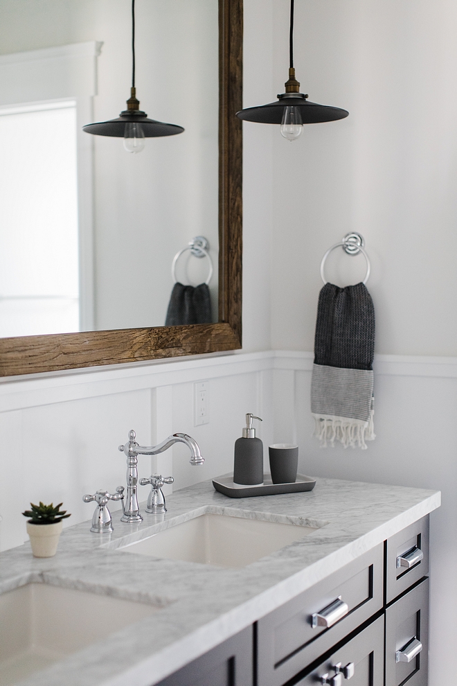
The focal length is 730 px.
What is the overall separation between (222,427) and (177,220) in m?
0.61

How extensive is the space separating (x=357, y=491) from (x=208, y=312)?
63cm

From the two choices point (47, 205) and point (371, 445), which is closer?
point (47, 205)

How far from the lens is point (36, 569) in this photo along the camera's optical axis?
129 cm

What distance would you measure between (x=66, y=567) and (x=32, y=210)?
0.69m

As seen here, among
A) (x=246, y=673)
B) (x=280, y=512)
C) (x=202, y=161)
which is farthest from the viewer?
(x=202, y=161)

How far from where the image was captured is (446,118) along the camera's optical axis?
201 centimetres

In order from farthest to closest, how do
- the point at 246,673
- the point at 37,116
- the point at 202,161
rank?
1. the point at 202,161
2. the point at 37,116
3. the point at 246,673

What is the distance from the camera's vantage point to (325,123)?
87.1 inches

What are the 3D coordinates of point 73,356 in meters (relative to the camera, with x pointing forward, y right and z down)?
(1.55, -0.33, 0.03)

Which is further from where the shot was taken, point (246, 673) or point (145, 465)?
point (145, 465)

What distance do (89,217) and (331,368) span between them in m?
0.89

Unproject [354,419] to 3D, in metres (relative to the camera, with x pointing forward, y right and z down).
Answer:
(2.12, 0.36, 0.22)

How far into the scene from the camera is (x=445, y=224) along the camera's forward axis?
79.4 inches

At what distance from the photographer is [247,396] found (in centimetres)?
221

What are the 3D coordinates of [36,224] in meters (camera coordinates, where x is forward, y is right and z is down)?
(1.46, -0.38, -0.24)

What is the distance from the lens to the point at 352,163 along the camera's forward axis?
2160 mm

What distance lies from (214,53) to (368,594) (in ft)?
4.80

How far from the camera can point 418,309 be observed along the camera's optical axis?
6.78ft

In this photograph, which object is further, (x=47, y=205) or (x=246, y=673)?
(x=47, y=205)

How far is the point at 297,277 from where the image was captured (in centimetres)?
228

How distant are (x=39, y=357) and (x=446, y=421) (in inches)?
45.3

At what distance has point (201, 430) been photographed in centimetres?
202
